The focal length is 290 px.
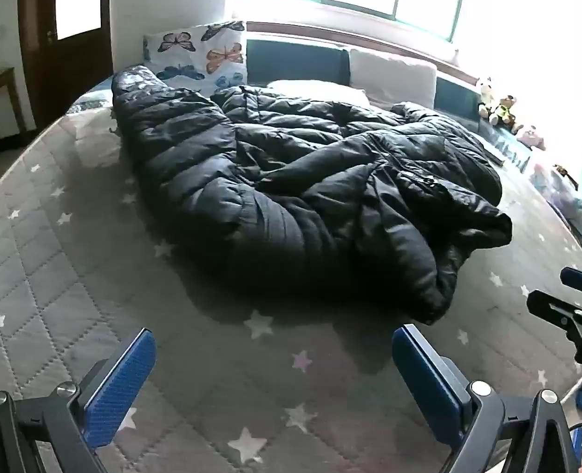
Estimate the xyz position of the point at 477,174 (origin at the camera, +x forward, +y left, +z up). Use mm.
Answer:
(237, -188, 63)

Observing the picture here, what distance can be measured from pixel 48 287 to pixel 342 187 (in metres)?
0.302

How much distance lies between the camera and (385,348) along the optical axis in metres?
0.206

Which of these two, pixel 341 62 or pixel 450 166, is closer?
pixel 450 166

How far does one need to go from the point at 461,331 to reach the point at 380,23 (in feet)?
8.368

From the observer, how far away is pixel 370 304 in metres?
0.236

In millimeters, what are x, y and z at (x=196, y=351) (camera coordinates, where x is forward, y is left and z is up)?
(192, 70, -86)

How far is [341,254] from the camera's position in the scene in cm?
21.4

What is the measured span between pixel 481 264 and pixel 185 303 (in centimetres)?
28.4

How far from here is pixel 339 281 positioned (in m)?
0.227

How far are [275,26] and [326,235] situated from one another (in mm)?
1994

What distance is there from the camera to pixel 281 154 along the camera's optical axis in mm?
295

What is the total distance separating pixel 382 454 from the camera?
0.144 meters

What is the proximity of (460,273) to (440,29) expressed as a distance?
9.002 feet

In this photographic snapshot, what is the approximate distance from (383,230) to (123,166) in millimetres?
373

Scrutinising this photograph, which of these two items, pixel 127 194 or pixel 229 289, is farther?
pixel 127 194

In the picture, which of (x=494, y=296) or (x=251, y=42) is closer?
(x=494, y=296)

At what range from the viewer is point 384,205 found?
8.29 inches

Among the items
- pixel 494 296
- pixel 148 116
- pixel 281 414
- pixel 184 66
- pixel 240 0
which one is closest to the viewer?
pixel 281 414

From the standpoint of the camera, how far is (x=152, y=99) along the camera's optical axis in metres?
0.299

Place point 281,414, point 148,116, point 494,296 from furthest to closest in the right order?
1. point 148,116
2. point 494,296
3. point 281,414

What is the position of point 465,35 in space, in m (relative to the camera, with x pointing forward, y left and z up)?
(1.756, -1.647, 1.846)

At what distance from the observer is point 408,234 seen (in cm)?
19.3
